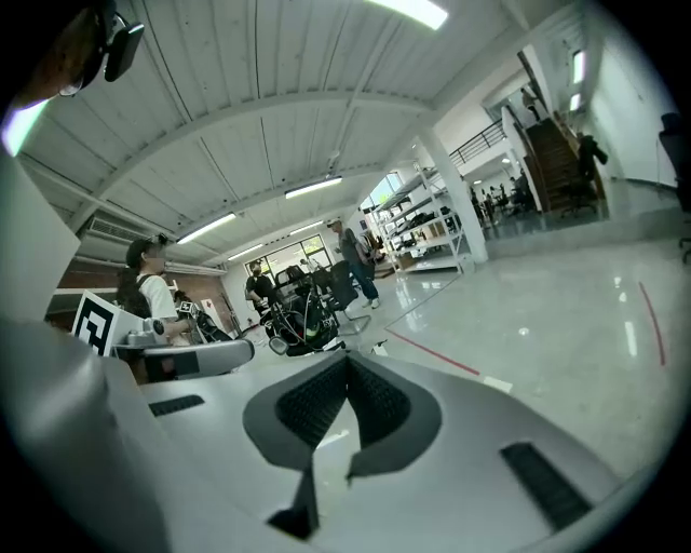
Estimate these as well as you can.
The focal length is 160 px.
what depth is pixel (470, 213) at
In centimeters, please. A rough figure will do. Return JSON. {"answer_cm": 228}
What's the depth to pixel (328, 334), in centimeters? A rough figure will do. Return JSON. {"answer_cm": 136}
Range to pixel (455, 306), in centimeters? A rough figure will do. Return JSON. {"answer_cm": 165}
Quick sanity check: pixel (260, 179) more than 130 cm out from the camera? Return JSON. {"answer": true}
